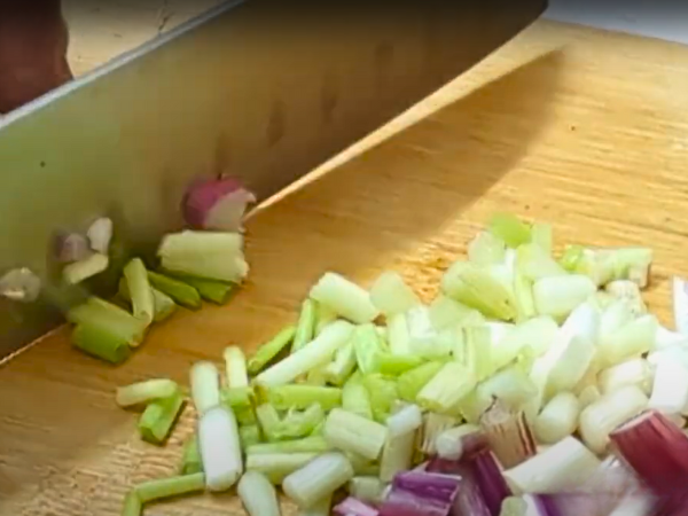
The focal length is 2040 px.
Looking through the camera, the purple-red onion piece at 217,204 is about 17.1 inches away.
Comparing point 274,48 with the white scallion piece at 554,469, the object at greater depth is point 274,48.
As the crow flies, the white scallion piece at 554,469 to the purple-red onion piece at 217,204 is 4.0 inches.
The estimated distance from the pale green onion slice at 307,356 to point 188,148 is 2.2 inches.
